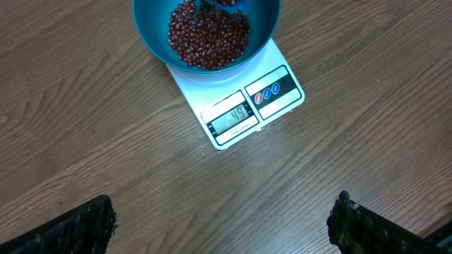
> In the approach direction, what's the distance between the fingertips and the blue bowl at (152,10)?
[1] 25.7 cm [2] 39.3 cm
[1] 25.7 cm
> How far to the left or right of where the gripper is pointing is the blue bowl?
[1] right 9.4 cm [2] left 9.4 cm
[2] left 9.4 cm
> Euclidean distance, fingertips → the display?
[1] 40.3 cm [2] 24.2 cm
[2] 24.2 cm
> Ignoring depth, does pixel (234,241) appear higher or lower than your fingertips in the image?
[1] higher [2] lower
[2] lower
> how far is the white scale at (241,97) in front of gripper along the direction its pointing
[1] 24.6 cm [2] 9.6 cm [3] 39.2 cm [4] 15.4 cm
[1] 24.6 cm
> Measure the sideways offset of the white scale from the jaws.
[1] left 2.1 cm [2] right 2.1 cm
[2] right 2.1 cm
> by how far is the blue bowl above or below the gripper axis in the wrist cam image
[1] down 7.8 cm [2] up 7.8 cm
[2] up 7.8 cm
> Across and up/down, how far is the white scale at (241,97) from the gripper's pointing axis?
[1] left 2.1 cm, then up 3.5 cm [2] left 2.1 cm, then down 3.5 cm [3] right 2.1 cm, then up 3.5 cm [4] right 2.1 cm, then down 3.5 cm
[4] right 2.1 cm, then down 3.5 cm
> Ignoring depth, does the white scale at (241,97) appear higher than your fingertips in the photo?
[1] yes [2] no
[1] yes
